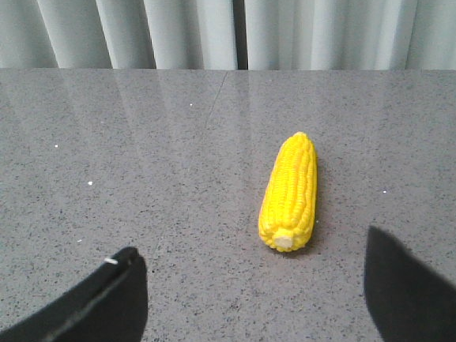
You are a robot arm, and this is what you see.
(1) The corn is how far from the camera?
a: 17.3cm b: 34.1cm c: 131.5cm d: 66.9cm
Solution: b
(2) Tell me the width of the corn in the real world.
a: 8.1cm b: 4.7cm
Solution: b
